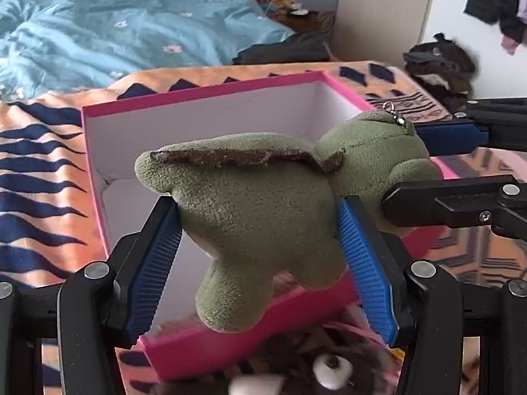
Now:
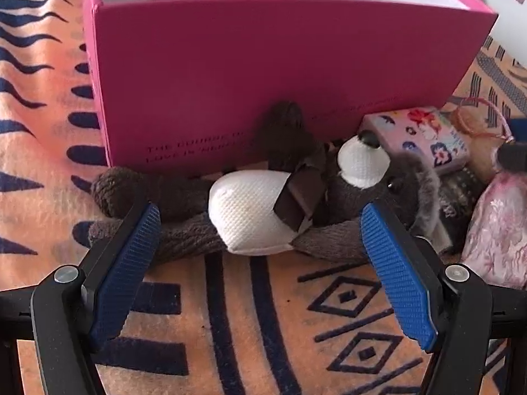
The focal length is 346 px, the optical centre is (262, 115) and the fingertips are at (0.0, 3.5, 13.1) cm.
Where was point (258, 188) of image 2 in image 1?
[262, 391]
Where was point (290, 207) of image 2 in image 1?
out of view
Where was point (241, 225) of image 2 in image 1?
out of view
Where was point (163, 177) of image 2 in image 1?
[196, 384]
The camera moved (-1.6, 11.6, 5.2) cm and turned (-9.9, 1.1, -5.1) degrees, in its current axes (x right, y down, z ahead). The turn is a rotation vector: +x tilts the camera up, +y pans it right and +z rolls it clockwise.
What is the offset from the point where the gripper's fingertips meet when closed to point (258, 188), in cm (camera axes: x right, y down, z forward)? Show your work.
Match in image 1: (262, 391)
Lens distortion: too large to triangulate
Depth ≈ 14.4 cm
Right of the camera = (x - centre x) * depth / focal length = (258 - 262) * 14.4 / 346 = -0.2 cm
Down from the camera = (y - centre y) * depth / focal length = (188 - 115) * 14.4 / 346 = 3.0 cm
Offset = (right, down, depth) - fingertips = (-0.2, 3.0, 14.4) - (0.0, 3.5, 13.1) = (-0.2, -0.5, 1.3) cm
Is that point where the fingertips would close? maybe
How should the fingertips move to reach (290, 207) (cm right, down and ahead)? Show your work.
Match in image 1: out of view, so can't triangulate
Depth ≈ 13.8 cm
Right of the camera = (x - centre x) * depth / focal length = (290 - 262) * 13.8 / 346 = 1.1 cm
Down from the camera = (y - centre y) * depth / focal length = (207 - 115) * 13.8 / 346 = 3.7 cm
Offset = (right, down, depth) - fingertips = (1.1, 3.7, 13.8) - (0.0, 3.5, 13.1) = (1.1, 0.2, 0.7) cm
Is that point where the fingertips would close? maybe
